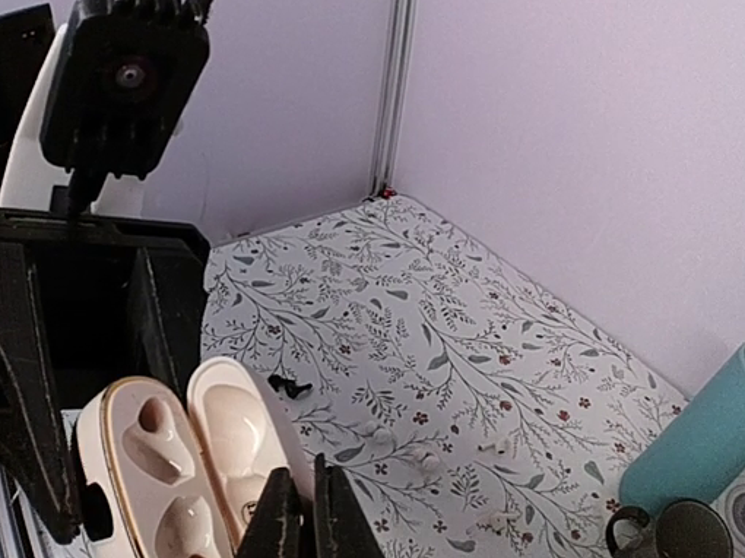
### Toward the cream charging case @ [178, 481]: must the teal cylindrical cup shift left or right in the frame?
Left.

### Measured from the camera, is the cream charging case @ [178, 481] farther or closer than the teal cylindrical cup?
Closer.

